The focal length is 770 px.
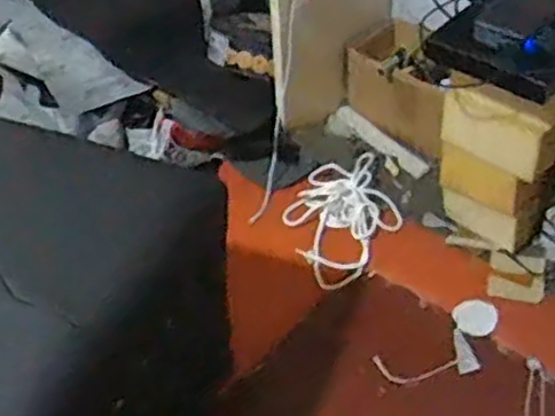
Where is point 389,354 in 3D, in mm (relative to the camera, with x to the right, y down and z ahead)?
(154, 201, 1054)

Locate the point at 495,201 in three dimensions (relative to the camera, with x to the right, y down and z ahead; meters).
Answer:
(0.329, -0.011, 1.145)

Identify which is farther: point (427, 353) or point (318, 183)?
point (318, 183)

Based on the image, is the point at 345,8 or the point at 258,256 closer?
the point at 258,256

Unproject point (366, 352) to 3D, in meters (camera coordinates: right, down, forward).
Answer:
(0.121, 0.196, 1.047)

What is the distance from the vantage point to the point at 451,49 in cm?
99.7

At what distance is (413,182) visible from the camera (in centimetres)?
130.1

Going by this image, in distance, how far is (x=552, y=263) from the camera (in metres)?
1.20

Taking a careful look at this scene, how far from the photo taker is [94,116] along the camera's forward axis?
4.149 ft

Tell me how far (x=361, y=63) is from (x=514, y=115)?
351 millimetres

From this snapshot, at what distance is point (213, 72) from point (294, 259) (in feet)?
1.30

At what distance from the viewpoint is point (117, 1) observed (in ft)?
4.53

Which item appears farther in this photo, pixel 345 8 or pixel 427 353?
pixel 345 8

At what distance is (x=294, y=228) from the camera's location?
48.00 inches

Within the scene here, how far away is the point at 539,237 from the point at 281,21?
0.53 metres

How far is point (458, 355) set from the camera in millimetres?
1065

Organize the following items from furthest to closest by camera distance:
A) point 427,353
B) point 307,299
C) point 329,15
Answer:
point 329,15 > point 307,299 > point 427,353

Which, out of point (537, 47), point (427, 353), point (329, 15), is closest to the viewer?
point (537, 47)

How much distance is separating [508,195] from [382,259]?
0.21 m

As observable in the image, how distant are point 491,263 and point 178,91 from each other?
2.019 ft

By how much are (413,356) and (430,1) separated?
20.11 inches

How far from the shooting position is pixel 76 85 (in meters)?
1.23

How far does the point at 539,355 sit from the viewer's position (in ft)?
3.45
